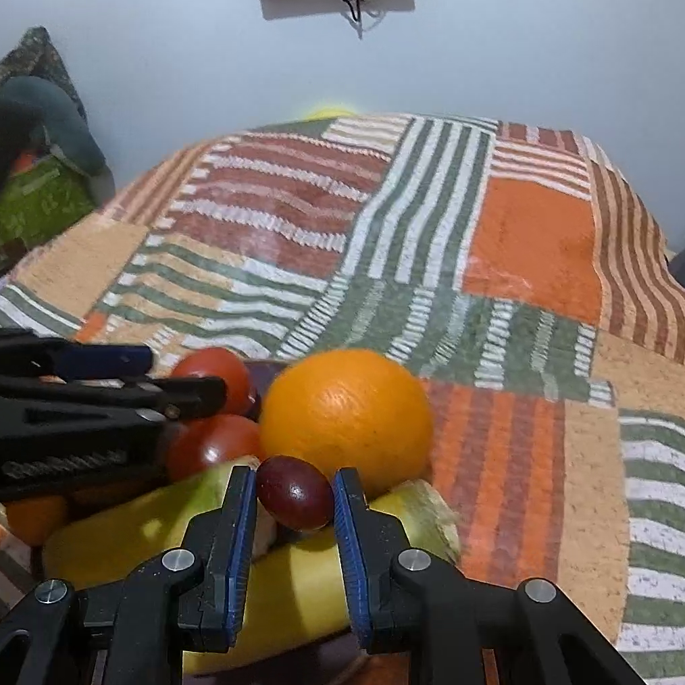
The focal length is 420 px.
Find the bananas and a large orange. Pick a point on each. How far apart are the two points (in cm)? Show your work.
Bananas: pixel (302, 581), depth ≈ 12.7 cm
Large orange: pixel (348, 423), depth ≈ 13.7 cm
Offset in the image plane ≈ 5.4 cm
Depth offset = 13.7 − 12.7 = 1.0 cm
Distance = √(offset in the image plane² + depth offset²) = √(5.4² + 1.0²) = 5.5 cm
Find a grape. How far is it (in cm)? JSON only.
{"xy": [294, 492], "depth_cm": 11.7}
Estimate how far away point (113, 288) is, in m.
0.362
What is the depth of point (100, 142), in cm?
125.9
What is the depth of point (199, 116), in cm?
112.0
